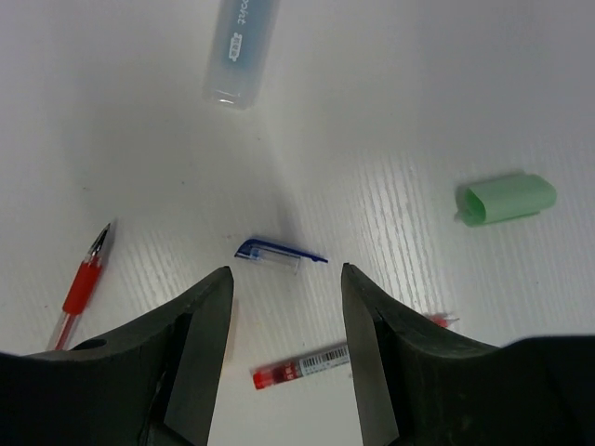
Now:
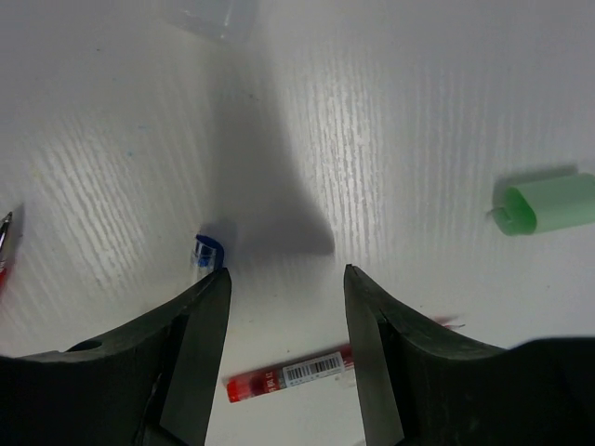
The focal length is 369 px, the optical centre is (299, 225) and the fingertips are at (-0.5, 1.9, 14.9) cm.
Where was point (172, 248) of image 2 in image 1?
[210, 251]
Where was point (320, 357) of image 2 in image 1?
[331, 348]
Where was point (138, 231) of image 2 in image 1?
[187, 238]
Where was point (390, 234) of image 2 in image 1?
[375, 235]
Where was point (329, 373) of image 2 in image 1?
[338, 361]
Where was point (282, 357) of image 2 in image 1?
[299, 348]
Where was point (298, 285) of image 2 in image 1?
[307, 282]
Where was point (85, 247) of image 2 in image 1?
[152, 250]
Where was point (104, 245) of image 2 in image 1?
[164, 249]
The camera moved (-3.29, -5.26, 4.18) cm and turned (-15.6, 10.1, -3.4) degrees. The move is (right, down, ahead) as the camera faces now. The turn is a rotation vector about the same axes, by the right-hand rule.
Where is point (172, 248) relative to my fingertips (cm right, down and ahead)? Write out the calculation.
Match in image 1: (210, 251)
Lens distortion: small
Without the rotation = (210, 251) rotated by (15.6, -10.1, 3.4) degrees = (136, 140)
Shift in y = 140 - 248 = -108 px
Pixels from centre = 140 - 225 = -85 px
Depth = (focal length · move down - pixels from centre · move ahead) / shift = (369 · (-5.26) - (-85) · 4.18) / (-108) = (-1940.94 - (-355.3)) / (-108) = -1585.64 / (-108) = 14.7 cm
Right of the camera = (x - centre x) · depth / focal length = (172 - 299) · 14.7 / 369 = -5.1 cm
Down from the camera = (y - centre y) · depth / focal length = (248 - 225) · 14.7 / 369 = 0.9 cm
Offset = (right, down, depth) - fingertips = (-5.1, 0.9, 14.7) - (-0.5, 1.9, 14.9) = (-4.6, -1.0, -0.2) cm
Between the fingers? maybe
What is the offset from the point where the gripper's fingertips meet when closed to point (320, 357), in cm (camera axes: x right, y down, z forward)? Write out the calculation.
Match in image 1: (331, 348)
Lens distortion: small
Without the rotation = (331, 348) rotated by (15.6, -10.1, 3.4) degrees = (261, 243)
Shift in y = 243 - 357 = -114 px
Pixels from centre = 243 - 225 = 18 px
Depth = (focal length · move down - pixels from centre · move ahead) / shift = (369 · (-5.26) - 18 · 4.18) / (-114) = (-1940.94 - 75.24) / (-114) = -2016.18 / (-114) = 17.7 cm
Right of the camera = (x - centre x) · depth / focal length = (320 - 299) · 17.7 / 369 = 1.0 cm
Down from the camera = (y - centre y) · depth / focal length = (357 - 225) · 17.7 / 369 = 6.3 cm
Offset = (right, down, depth) - fingertips = (1.0, 6.3, 17.7) - (-0.5, 1.9, 14.9) = (1.5, 4.4, 2.8) cm
Between the fingers? no
